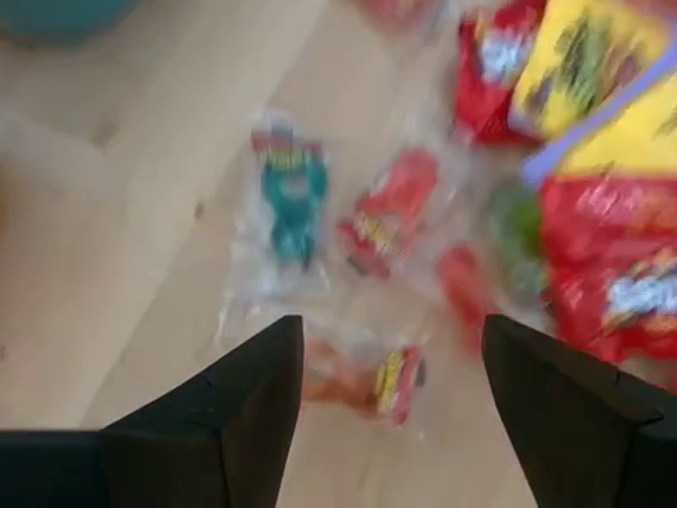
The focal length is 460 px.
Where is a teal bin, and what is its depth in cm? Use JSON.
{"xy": [58, 21], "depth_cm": 16.9}
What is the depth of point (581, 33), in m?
0.181
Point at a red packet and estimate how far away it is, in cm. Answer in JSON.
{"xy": [638, 232], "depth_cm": 16.5}
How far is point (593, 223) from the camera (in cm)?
16.3
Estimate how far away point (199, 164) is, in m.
0.177
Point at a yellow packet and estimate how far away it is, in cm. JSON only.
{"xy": [600, 40], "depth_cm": 18.2}
